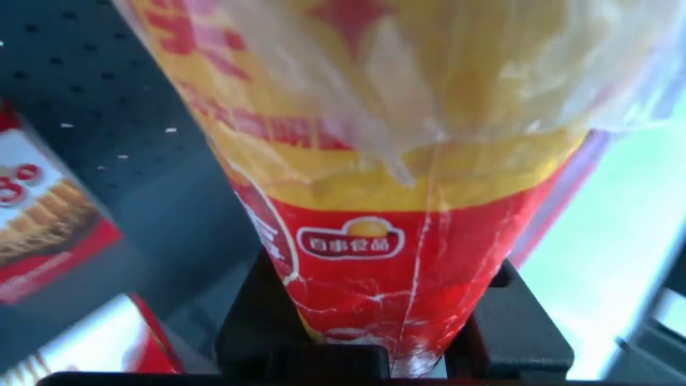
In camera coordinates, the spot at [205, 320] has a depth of 27.8 cm.
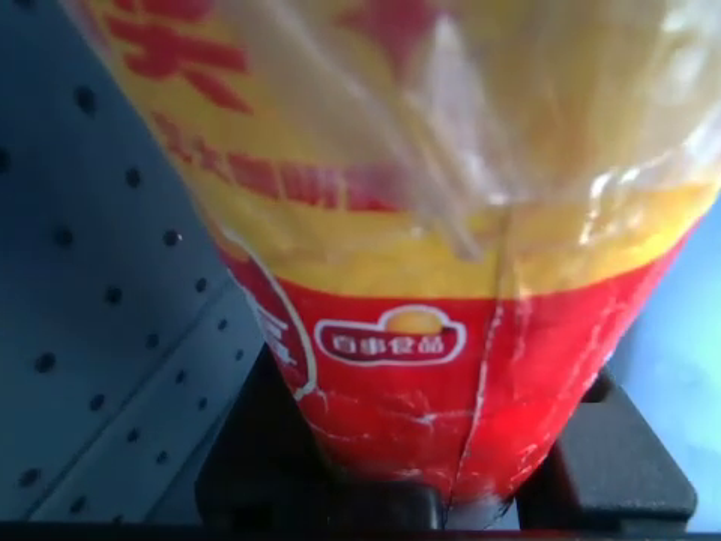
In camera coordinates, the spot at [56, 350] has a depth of 13.5 cm.
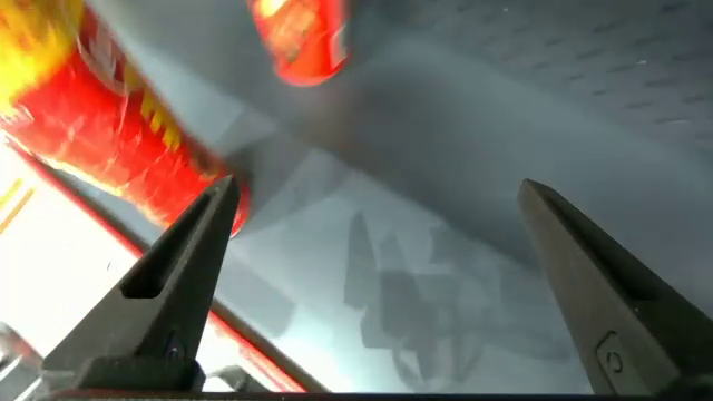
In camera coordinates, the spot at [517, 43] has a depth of 31.0 cm.
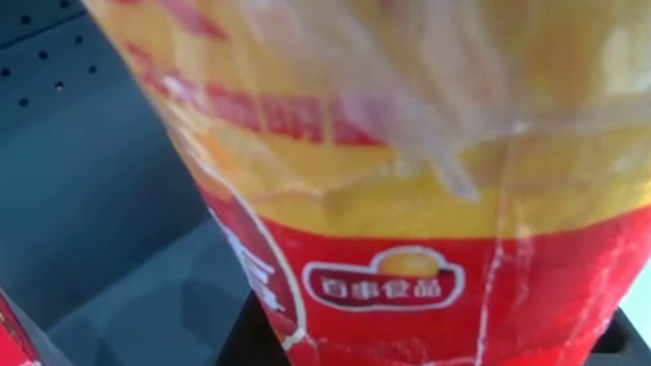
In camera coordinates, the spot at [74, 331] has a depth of 27.6 cm.
